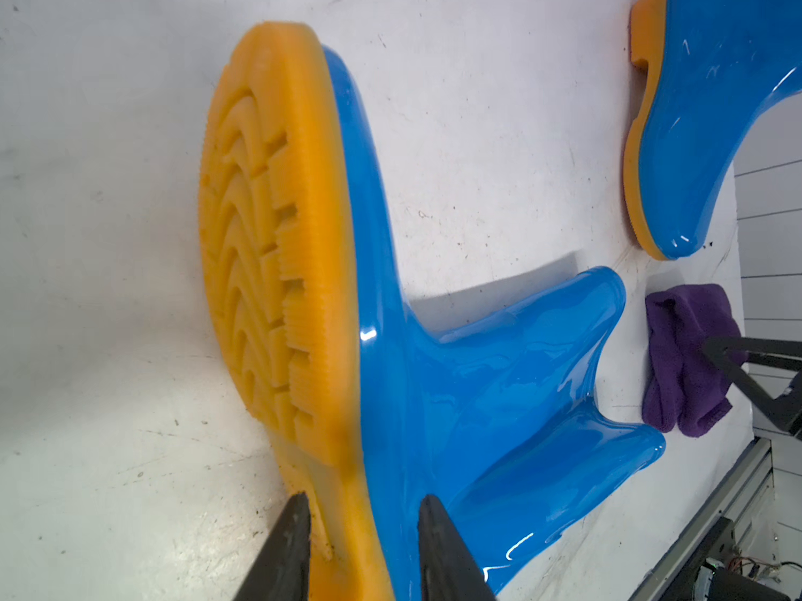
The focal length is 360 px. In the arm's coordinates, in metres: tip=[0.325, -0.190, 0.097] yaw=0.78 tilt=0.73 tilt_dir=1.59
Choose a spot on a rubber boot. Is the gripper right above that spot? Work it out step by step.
Rubber boot: at (729, 46)
Going straight down, the gripper lands at: (259, 431)
Gap right in the image ≈ 0.342 m
Gap up in the image ≈ 0.243 m
Image right, in the arm's axes = (cos(yaw), sin(yaw)) = (cos(0.78), sin(0.78)) = (0.711, 0.703)
Image up, in the arm's axes = (-sin(yaw), cos(yaw)) = (-0.703, 0.711)
Move = gap right × image right + gap up × image up = 0.342 × (0.711, 0.703) + 0.243 × (-0.703, 0.711) = (0.072, 0.413) m
Target = tip + move = (0.325, -0.190) + (0.072, 0.413) = (0.397, 0.223) m
Length of the move = √(0.072² + 0.413²) = 0.419 m
Lined up (within 0.02 m)? 0.419 ≥ 0.02, so no
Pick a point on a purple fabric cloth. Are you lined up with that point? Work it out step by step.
Purple fabric cloth: at (686, 402)
Going straight down, the gripper lands at: (259, 431)
Gap right in the image ≈ 0.384 m
Gap up in the image ≈ -0.027 m (measured parallel to the ground, though from here the point appears above the landing spot)
Image right, in the arm's axes = (cos(yaw), sin(yaw)) = (cos(0.78), sin(0.78)) = (0.711, 0.703)
Image up, in the arm's axes = (-sin(yaw), cos(yaw)) = (-0.703, 0.711)
Move = gap right × image right + gap up × image up = 0.384 × (0.711, 0.703) + (-0.027) × (-0.703, 0.711) = (0.292, 0.251) m
Target = tip + move = (0.325, -0.190) + (0.292, 0.251) = (0.617, 0.061) m
Length of the move = √(0.292² + 0.251²) = 0.385 m
Lined up (within 0.02 m)? 0.385 ≥ 0.02, so no
